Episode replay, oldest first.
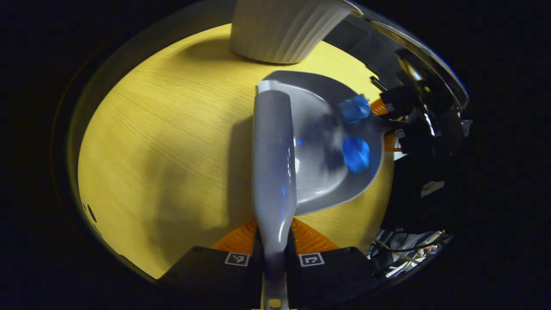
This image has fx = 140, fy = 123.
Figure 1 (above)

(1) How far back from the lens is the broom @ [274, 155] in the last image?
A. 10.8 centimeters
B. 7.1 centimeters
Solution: A
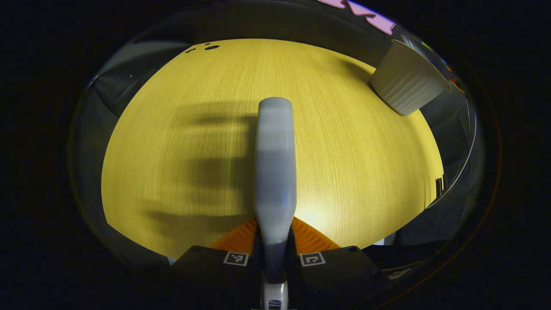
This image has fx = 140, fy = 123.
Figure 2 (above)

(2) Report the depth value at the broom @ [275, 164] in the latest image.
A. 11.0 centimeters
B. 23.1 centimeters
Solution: A
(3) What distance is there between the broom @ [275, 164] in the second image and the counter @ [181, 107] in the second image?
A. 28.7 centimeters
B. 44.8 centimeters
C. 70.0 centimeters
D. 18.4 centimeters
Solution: D
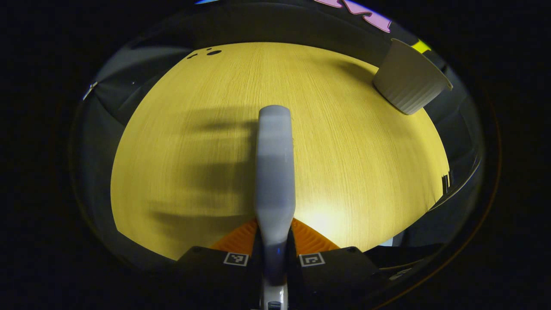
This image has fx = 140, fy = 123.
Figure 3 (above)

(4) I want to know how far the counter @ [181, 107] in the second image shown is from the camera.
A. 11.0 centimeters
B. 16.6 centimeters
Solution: B
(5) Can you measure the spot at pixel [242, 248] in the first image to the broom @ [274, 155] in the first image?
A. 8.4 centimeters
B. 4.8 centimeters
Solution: A
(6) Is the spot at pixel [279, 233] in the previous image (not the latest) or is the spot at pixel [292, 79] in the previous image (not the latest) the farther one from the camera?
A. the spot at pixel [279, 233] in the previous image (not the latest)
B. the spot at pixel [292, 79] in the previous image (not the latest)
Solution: B
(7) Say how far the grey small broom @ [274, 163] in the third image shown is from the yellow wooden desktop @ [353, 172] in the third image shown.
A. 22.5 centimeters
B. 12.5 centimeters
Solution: B
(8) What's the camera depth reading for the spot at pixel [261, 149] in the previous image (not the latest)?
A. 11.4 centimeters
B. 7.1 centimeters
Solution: A
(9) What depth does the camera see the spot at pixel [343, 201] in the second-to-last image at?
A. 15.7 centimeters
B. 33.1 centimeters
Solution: A
